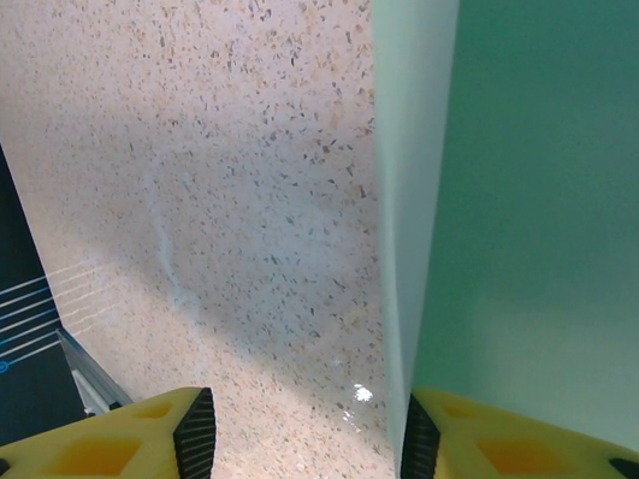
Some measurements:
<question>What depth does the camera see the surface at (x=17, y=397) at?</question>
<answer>Approximately 27.7 inches.</answer>
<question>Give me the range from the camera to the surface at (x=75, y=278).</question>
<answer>Its depth is about 20.3 inches.</answer>
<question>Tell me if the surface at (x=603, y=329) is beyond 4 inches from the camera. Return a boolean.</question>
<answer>True</answer>
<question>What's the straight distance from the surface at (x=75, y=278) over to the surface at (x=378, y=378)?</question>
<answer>The distance is about 17.3 inches.</answer>
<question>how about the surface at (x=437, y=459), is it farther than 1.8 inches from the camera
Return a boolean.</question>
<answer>True</answer>
